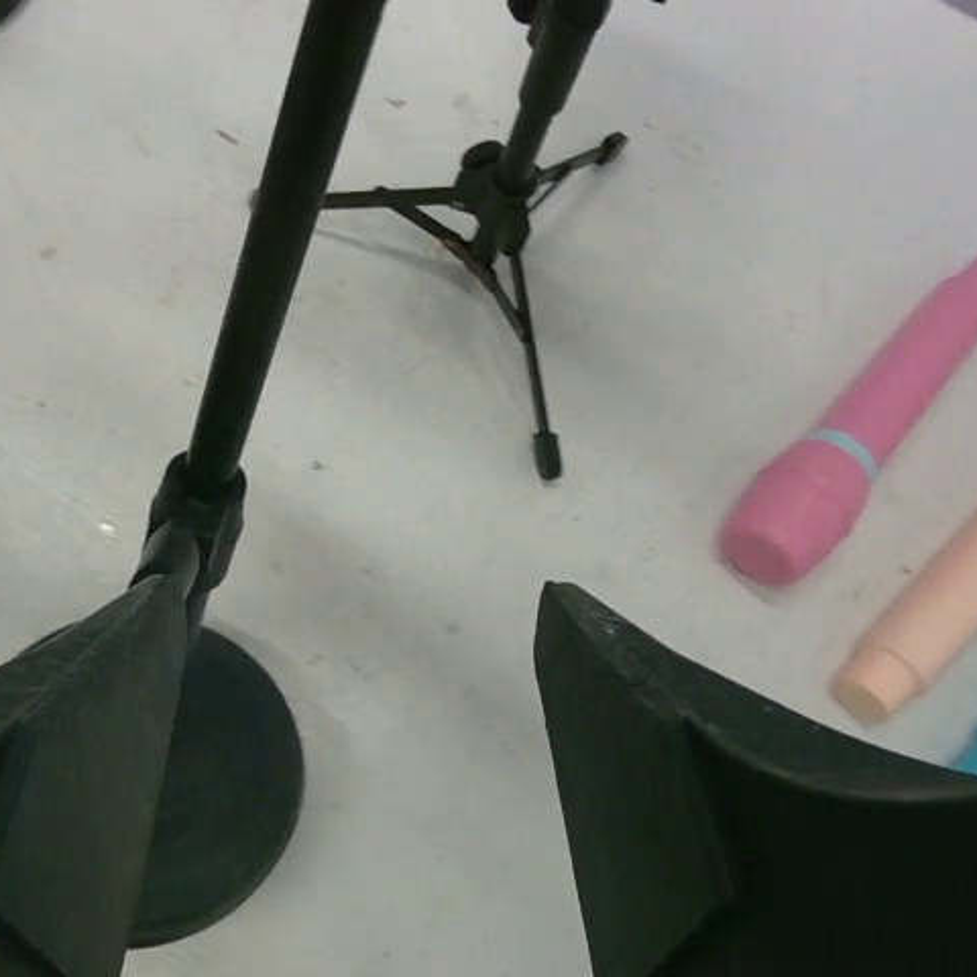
<question>Should a hand pushing the glossy pink plastic microphone toward the gripper rest on its left side, camera's view?</question>
<answer>no</answer>
<question>After a quarter turn to the right, which edge would the glossy pink plastic microphone be closer to, the top or bottom?</question>
<answer>bottom</answer>
